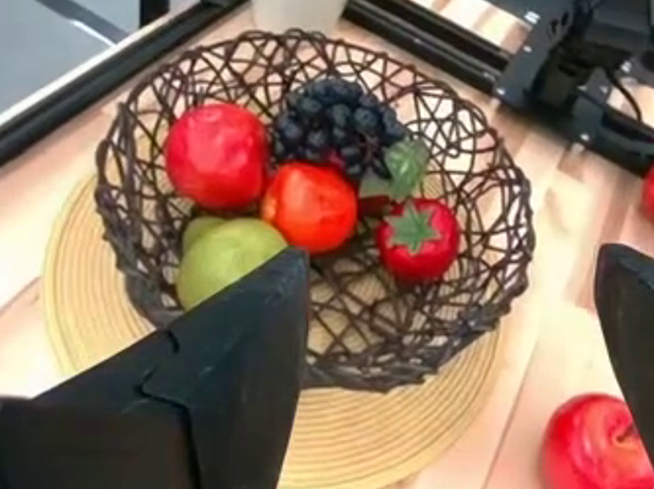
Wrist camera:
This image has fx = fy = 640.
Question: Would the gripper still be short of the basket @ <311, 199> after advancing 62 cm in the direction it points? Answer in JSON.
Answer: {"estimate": false}

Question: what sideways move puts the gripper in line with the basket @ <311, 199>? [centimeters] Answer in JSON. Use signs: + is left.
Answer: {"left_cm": 7.4}

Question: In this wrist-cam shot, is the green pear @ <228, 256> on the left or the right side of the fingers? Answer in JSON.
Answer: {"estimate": "left"}

